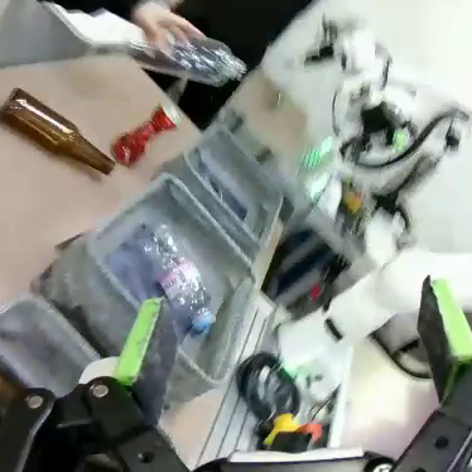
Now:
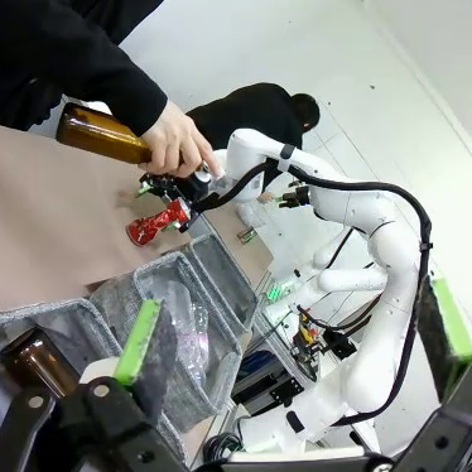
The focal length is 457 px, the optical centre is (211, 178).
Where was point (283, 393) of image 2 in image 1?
[332, 267]
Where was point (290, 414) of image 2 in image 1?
[328, 322]
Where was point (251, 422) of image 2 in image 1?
[290, 329]
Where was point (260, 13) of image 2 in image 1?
out of view
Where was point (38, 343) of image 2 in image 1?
out of view
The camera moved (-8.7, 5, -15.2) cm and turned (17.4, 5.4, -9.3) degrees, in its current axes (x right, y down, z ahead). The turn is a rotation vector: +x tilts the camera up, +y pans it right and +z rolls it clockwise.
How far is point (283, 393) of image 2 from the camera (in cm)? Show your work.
Same point in image 1: (332, 267)
Lens distortion: too large to triangulate
Estimated depth: about 202.2 cm
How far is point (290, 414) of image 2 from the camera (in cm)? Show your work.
Same point in image 1: (328, 322)
Lens distortion: too large to triangulate
Estimated depth: about 96.0 cm
